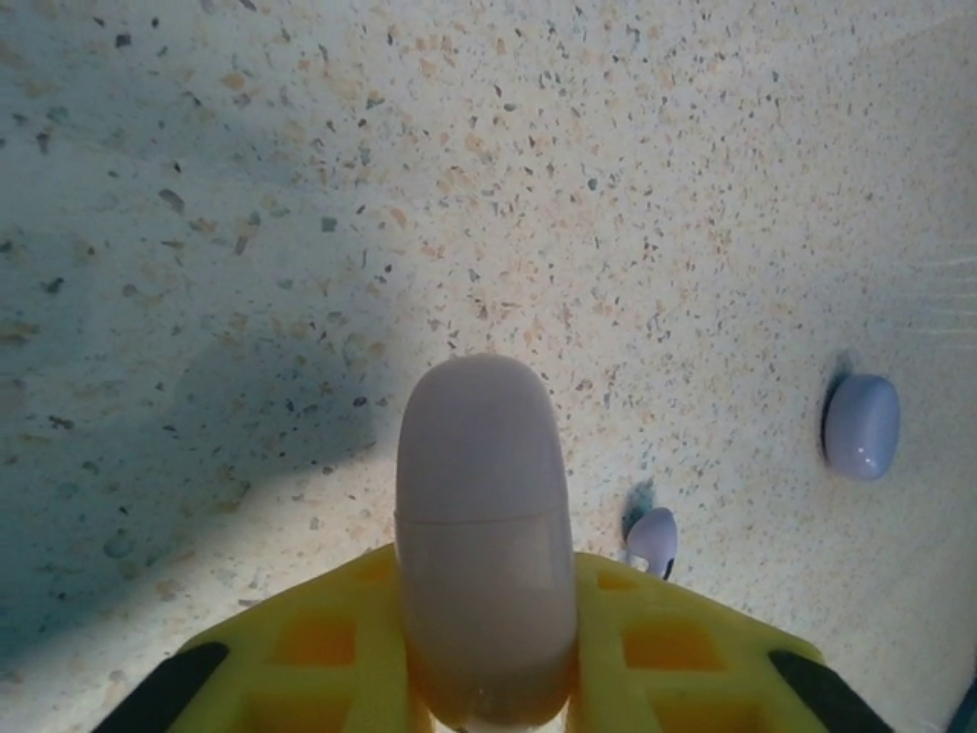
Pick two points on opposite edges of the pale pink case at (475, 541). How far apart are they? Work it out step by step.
Actual span ≈ 2.0 cm
Edge pixels: (396, 549), (570, 532)
Apparent span = √((570 - 396)² + (549 - 532)²) = 175 px
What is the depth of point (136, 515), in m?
0.091
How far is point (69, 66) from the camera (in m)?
0.080
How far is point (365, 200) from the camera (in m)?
0.111
